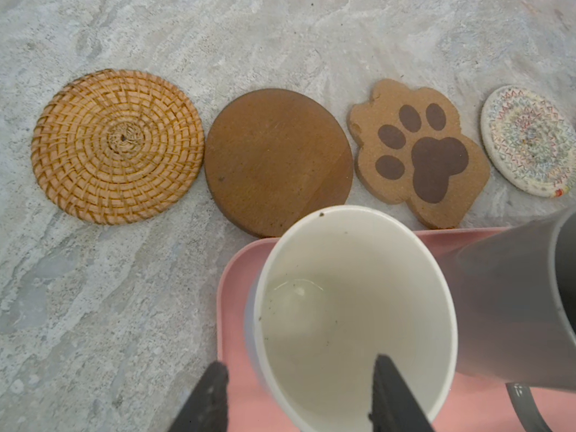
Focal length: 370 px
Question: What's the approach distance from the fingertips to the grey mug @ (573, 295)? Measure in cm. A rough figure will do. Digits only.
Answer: 10

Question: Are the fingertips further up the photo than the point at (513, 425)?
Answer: yes

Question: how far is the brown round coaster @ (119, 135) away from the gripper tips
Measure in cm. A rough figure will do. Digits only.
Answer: 21

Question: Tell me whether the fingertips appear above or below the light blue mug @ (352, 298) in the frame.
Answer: below

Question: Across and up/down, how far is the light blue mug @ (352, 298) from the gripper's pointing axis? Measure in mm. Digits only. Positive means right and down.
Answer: 36, 73

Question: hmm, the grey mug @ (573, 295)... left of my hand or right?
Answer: right

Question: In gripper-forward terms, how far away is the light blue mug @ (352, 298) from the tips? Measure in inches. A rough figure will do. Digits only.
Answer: 4

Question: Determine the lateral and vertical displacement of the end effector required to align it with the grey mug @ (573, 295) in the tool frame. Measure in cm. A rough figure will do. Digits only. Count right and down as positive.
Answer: 17, 7

